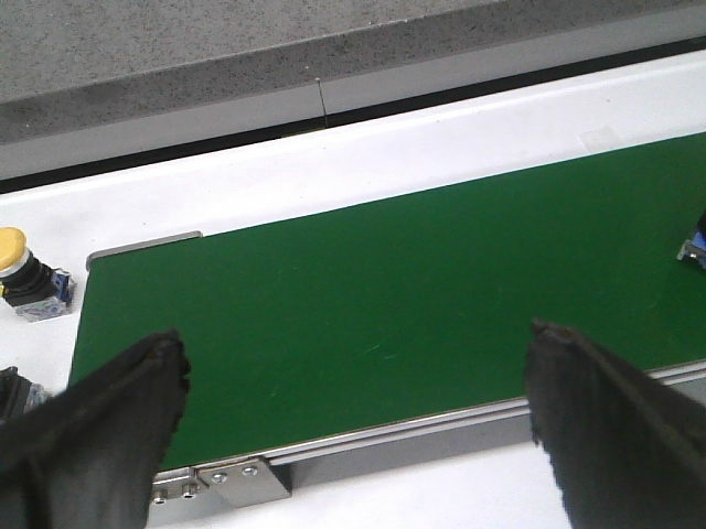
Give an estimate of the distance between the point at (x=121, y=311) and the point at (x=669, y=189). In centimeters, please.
34.4 cm.
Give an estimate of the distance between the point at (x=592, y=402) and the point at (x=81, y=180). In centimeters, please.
53.1 cm.
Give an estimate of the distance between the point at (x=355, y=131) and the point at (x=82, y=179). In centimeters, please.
26.4 cm.
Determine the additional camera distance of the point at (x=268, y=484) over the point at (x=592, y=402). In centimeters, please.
21.0 cm.
